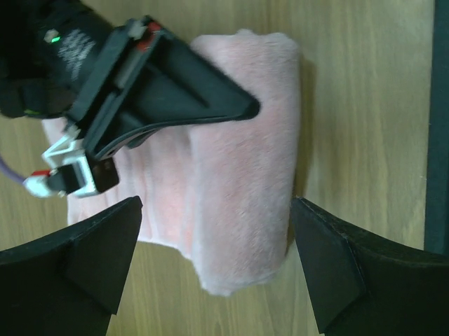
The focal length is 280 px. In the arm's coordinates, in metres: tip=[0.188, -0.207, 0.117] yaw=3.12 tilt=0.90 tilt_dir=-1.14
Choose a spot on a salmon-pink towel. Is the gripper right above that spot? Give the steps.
Salmon-pink towel: at (238, 175)
Spot straight below the gripper: (252, 188)
Gap right in the picture: about -0.009 m
Gap up in the picture: about 0.009 m
Picture right, in the arm's axes = (cos(yaw), sin(yaw)) = (cos(3.12), sin(3.12)) = (-1.000, 0.022)
Picture up, in the arm's axes = (-sin(yaw), cos(yaw)) = (-0.022, -1.000)
Move = gap right * picture right + gap up * picture up = -0.009 * (-1.000, 0.022) + 0.009 * (-0.022, -1.000) = (0.009, -0.009) m
New position = tip + move = (0.188, -0.207) + (0.009, -0.009) = (0.197, -0.216) m
Length of the move = sqrt(0.009^2 + (-0.009)^2) = 0.013 m
Lined up (within 0.02 m)? 0.013 < 0.02, so yes
